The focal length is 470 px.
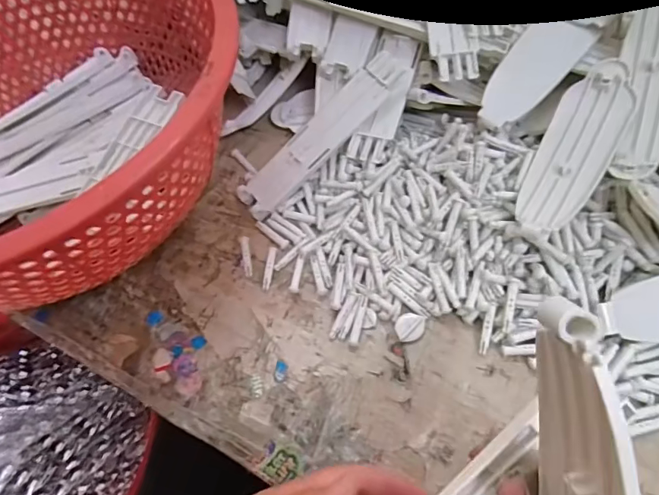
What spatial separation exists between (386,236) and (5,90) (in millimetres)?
466

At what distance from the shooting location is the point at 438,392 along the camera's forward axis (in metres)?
0.326

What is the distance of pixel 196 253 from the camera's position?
0.415m

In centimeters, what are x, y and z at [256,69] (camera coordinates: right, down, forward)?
(-8.3, -20.3, 53.4)

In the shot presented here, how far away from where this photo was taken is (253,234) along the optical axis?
421mm

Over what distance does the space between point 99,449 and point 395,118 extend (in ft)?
2.479

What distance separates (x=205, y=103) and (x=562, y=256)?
0.272 meters

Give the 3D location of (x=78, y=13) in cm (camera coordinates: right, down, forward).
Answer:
(-27.2, -25.4, 50.9)

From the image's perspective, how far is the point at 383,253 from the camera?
0.377 meters

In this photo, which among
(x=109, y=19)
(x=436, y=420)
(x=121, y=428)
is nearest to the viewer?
(x=436, y=420)

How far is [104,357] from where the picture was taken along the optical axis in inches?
14.42

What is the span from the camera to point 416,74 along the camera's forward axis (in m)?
0.426

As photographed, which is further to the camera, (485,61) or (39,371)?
(39,371)

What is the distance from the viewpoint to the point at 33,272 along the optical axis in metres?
0.293

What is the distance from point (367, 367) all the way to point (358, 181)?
0.161 m

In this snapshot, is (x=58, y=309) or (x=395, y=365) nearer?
(x=395, y=365)

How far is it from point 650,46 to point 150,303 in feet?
1.458

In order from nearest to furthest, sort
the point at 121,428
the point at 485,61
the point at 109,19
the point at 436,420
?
the point at 436,420, the point at 485,61, the point at 109,19, the point at 121,428

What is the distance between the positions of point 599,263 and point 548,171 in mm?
76

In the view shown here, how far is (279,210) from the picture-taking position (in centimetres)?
41.8

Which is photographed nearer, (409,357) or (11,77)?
(409,357)

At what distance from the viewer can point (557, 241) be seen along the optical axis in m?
0.344

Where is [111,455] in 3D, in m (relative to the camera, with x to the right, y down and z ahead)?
(-0.380, 0.361, 0.814)
